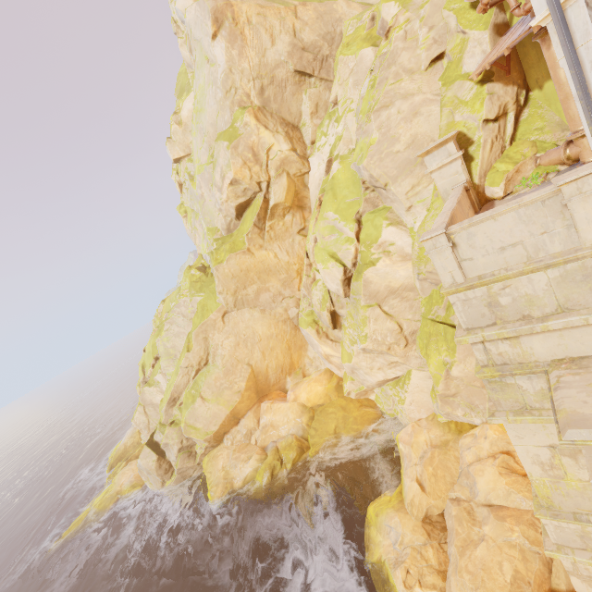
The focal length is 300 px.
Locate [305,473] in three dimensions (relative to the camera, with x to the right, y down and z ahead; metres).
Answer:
(0.55, 10.09, 16.86)

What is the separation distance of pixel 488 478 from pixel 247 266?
14960 mm

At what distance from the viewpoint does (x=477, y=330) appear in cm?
584

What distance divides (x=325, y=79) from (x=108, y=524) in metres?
34.3

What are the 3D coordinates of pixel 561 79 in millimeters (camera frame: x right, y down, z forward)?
(7040, -5742, 7836)

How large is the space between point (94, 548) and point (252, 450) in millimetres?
15194

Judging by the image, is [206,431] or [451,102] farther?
[206,431]

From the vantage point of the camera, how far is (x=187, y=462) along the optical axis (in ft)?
68.2

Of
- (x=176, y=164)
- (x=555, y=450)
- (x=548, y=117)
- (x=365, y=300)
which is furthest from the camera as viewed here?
(x=176, y=164)

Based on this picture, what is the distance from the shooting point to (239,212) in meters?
18.8

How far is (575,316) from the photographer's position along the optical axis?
15.8 feet

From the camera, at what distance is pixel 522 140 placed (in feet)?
32.0

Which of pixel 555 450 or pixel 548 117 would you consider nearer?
pixel 555 450

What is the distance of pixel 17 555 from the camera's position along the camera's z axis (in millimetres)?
26938

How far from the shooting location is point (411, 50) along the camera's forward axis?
1097cm

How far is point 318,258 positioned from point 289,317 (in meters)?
5.93

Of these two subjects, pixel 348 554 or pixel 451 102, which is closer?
pixel 451 102

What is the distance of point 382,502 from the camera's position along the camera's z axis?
12.1m

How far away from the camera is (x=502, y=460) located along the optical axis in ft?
32.7

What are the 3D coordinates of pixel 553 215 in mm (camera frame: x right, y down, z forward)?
(4012, -1260, 4609)

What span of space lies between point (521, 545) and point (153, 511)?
23829mm

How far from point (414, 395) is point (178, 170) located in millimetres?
27210

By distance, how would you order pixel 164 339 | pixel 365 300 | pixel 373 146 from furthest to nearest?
pixel 164 339, pixel 365 300, pixel 373 146
